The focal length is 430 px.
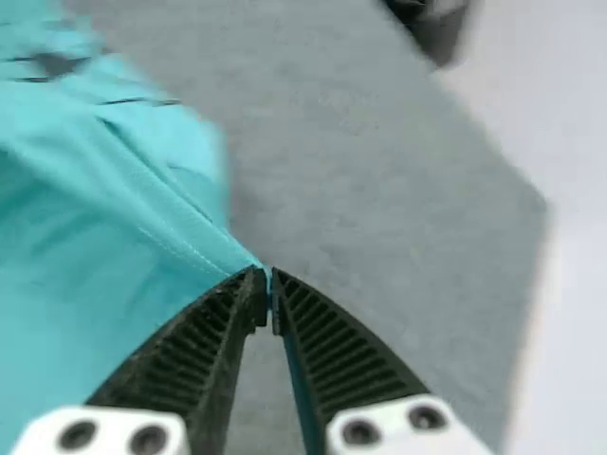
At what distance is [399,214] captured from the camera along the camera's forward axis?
1.384 ft

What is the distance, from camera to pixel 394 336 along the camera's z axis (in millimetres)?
393

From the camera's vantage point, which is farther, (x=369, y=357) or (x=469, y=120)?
(x=469, y=120)

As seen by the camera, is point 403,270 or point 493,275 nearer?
point 403,270

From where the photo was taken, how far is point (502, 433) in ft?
1.482

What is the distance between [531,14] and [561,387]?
718mm

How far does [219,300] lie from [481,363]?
16.37 inches

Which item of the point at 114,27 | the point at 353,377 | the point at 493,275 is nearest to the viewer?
the point at 353,377

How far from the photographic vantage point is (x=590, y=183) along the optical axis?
0.584 metres

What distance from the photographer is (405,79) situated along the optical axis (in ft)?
1.470

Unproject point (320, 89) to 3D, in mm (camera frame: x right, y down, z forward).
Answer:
(20, -119, 388)

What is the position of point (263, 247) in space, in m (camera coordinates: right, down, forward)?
(-0.028, 0.021, 0.338)

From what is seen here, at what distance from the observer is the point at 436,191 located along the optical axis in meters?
0.453

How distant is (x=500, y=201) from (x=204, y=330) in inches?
18.92

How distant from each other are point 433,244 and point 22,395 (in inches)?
14.23

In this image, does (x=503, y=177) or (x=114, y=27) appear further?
(x=503, y=177)

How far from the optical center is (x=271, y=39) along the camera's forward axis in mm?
368

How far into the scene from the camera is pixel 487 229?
1.598 feet

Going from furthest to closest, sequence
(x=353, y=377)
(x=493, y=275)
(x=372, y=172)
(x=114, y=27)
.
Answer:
(x=493, y=275) → (x=372, y=172) → (x=114, y=27) → (x=353, y=377)

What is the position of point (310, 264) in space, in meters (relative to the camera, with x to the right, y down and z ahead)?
(0.010, 0.036, 0.357)

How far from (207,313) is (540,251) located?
531mm

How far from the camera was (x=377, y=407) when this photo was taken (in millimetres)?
79

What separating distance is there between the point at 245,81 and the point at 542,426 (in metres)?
0.476
